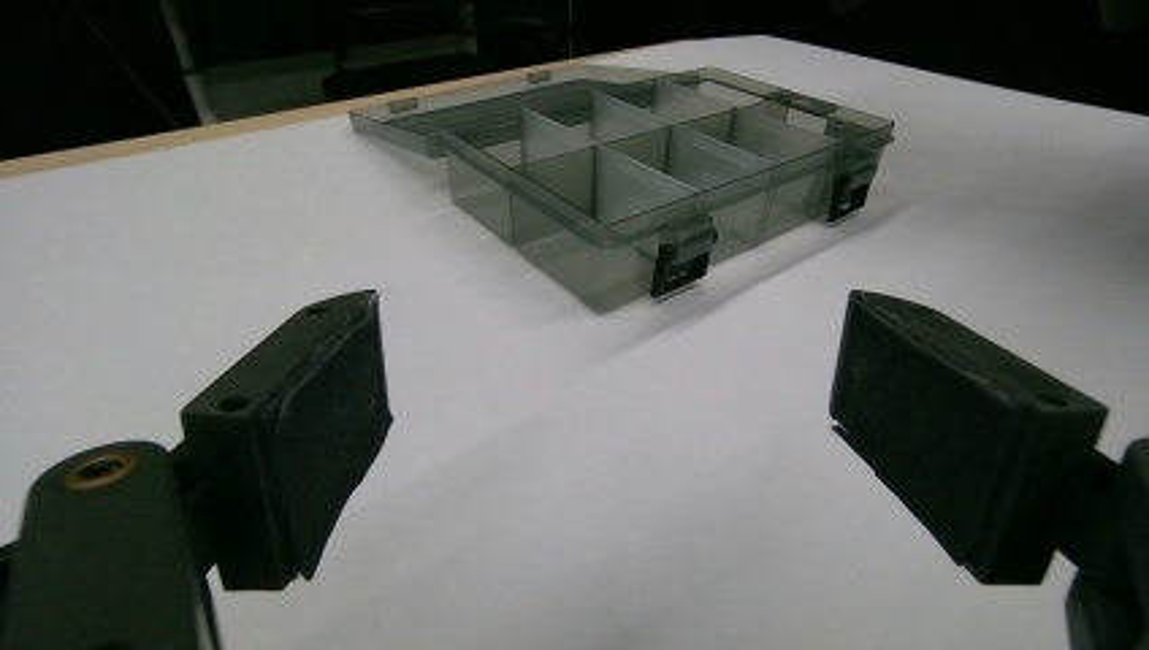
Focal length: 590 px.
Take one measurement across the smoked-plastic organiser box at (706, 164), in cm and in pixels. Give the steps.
True size: about 21.1 cm
Endpoints: (469, 211), (889, 128)
Size in pixels = sqrt((889 - 469)^2 + (211 - 128)^2) = 428 px
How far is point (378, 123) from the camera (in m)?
0.368
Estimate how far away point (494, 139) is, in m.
0.309
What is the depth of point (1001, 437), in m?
0.069
